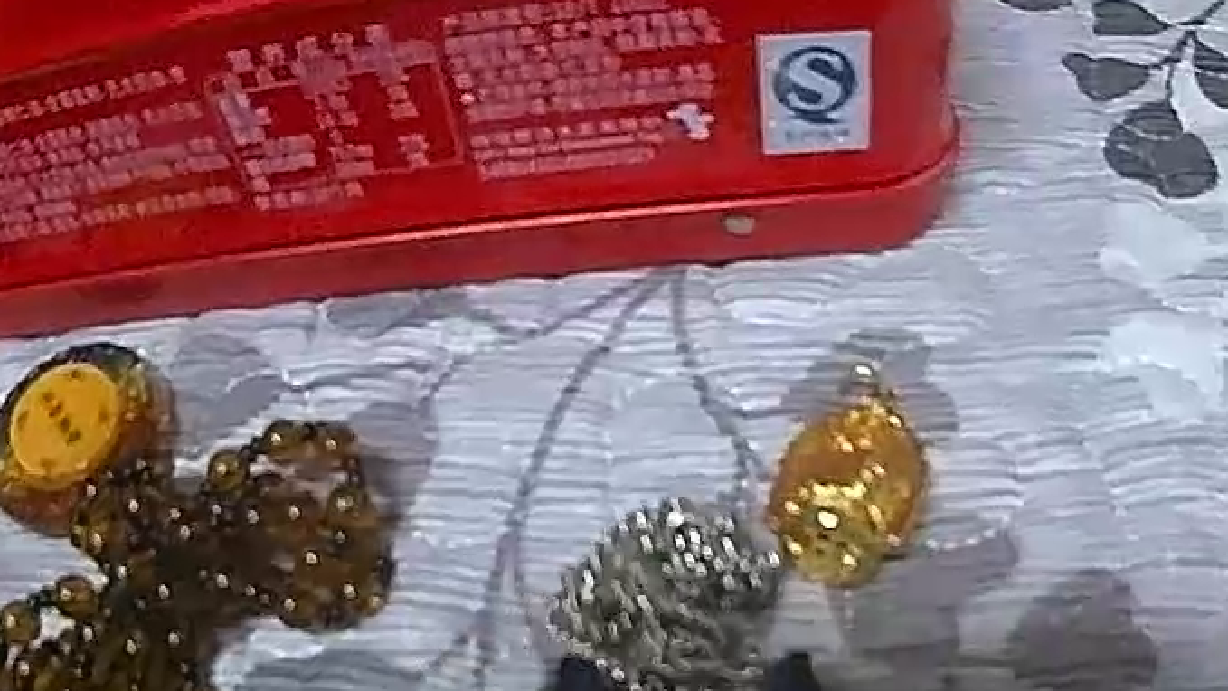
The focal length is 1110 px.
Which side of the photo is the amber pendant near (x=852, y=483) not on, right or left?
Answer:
left
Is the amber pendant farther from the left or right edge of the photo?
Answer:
left
